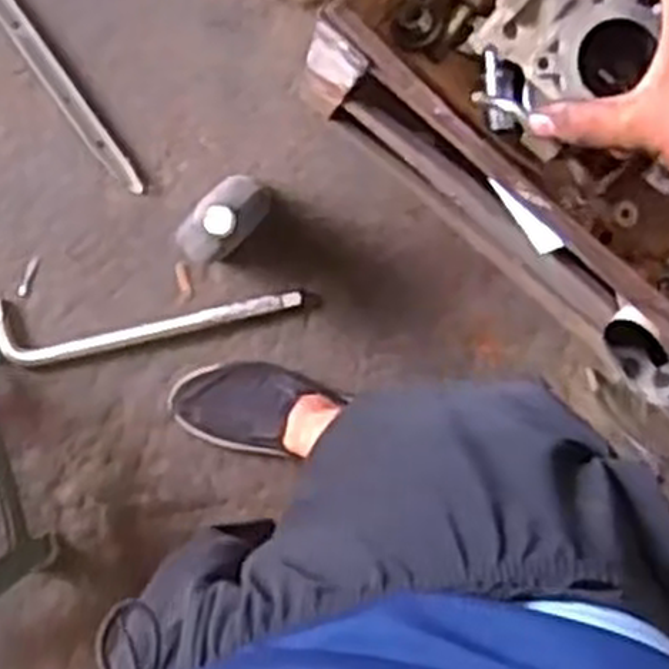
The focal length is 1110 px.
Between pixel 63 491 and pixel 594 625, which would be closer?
pixel 594 625

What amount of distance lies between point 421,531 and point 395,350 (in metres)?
0.863

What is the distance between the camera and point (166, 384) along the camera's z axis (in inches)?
55.61

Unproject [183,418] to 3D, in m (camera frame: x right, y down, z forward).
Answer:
(-0.191, 0.105, 1.394)

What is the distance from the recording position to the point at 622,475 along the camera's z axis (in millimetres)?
657

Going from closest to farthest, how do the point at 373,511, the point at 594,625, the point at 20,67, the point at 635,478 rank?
1. the point at 594,625
2. the point at 373,511
3. the point at 635,478
4. the point at 20,67

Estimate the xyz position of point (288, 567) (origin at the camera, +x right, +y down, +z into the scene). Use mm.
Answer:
(-23, 115, 558)

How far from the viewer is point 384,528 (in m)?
0.570

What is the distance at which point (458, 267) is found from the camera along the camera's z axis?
139.3 cm

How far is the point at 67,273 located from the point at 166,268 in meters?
0.125

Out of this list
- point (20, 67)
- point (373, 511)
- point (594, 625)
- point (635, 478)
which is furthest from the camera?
point (20, 67)

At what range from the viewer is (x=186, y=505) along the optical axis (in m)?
1.403

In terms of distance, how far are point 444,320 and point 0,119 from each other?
0.616 meters

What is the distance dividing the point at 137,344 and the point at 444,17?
832mm

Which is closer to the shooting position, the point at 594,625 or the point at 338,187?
the point at 594,625

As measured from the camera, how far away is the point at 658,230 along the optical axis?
0.694 metres

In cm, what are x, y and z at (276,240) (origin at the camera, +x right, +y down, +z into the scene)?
(-7.5, -12.0, 139.3)

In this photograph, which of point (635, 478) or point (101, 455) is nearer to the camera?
point (635, 478)

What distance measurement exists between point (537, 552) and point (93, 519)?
0.998 metres

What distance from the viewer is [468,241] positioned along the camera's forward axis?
4.554 ft

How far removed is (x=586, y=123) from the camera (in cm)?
56.8

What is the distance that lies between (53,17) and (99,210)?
248 millimetres

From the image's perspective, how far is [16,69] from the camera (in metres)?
1.344
